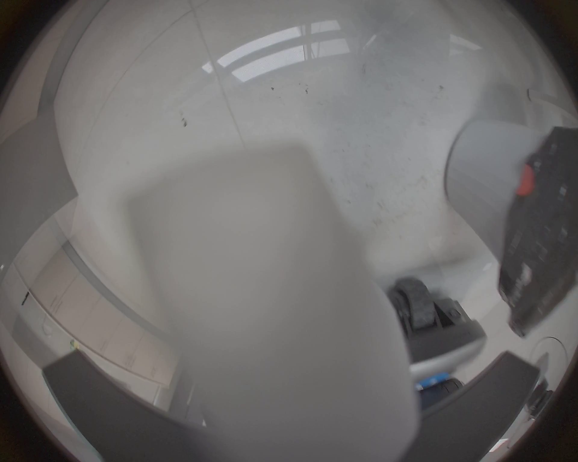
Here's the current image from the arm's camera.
**Question:** What distance is the spot at pixel 422,174 from the camera at (mm)?
**Answer:** In camera coordinates, the spot at pixel 422,174 has a depth of 213 mm.

**Question:** What distance is the spot at pixel 232,104 from the camera at (mm)?
**Answer:** In camera coordinates, the spot at pixel 232,104 has a depth of 183 mm.

**Question:** What distance is the spot at pixel 348,118 from the camera at (mm)?
**Answer:** In camera coordinates, the spot at pixel 348,118 has a depth of 188 mm.

**Question:** What distance is the spot at pixel 204,139 from the camera at (mm)?
**Answer:** In camera coordinates, the spot at pixel 204,139 has a depth of 210 mm.

